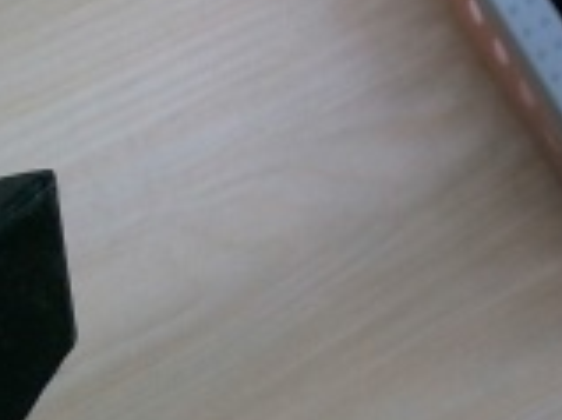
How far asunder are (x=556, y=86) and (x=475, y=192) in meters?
0.084

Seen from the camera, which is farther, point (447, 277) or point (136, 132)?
point (136, 132)

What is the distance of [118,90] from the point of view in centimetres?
26.2

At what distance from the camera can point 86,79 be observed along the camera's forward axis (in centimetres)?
26.4

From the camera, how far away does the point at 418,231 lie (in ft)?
0.784

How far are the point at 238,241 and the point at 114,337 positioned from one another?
0.157ft

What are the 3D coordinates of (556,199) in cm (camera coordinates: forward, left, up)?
(23.4, -8.8, 0.3)

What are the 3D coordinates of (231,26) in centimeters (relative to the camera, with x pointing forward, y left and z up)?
(26.1, 1.6, 6.2)

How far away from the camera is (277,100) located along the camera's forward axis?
0.254 m

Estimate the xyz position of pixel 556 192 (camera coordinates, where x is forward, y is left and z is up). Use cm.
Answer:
(23.5, -8.8, 0.6)

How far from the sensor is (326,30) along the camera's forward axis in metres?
0.256

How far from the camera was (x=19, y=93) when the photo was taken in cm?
26.7

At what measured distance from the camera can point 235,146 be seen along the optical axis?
9.95 inches

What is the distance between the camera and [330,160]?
24.7cm

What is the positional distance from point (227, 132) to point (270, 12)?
0.145 feet

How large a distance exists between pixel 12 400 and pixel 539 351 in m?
0.179

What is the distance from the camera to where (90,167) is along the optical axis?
258mm

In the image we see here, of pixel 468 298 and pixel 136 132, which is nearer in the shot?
pixel 468 298

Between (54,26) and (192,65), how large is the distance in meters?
0.050

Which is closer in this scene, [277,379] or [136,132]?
[277,379]

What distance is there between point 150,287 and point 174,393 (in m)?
0.034
